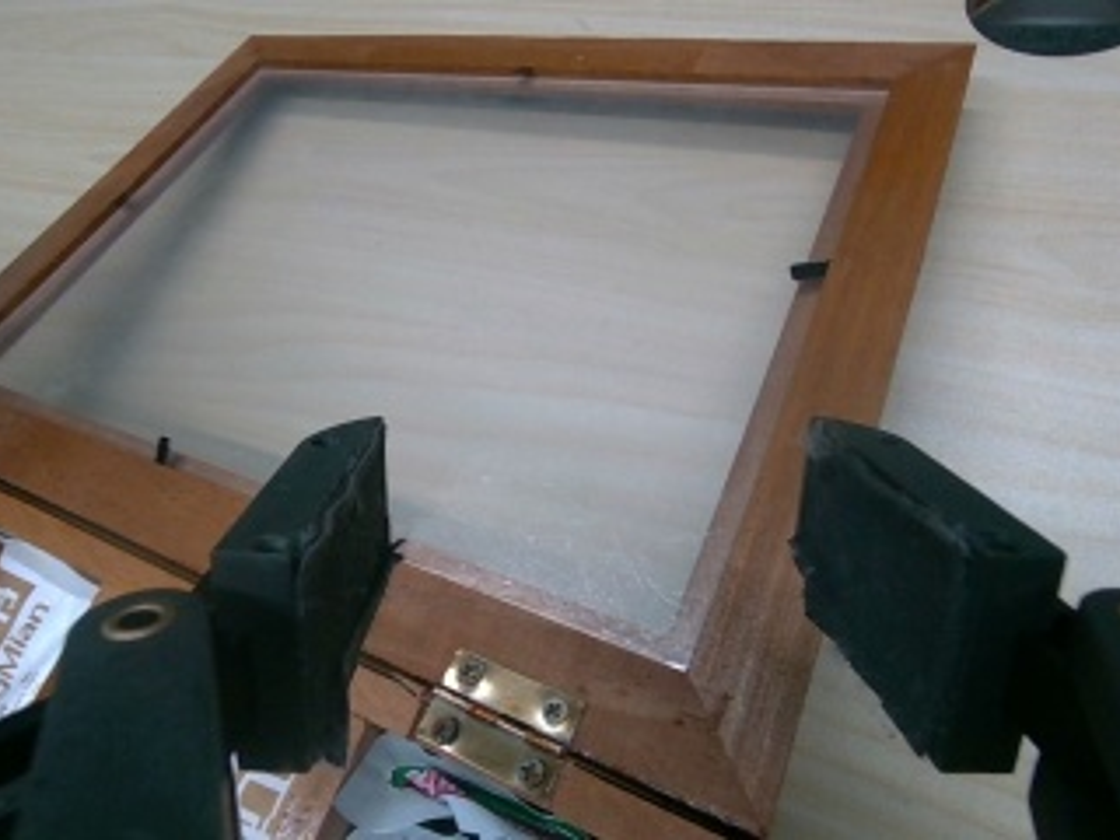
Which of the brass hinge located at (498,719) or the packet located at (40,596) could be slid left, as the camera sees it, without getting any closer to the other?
the packet
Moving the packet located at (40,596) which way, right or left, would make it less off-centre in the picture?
right
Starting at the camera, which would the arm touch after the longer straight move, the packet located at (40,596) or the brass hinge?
the packet
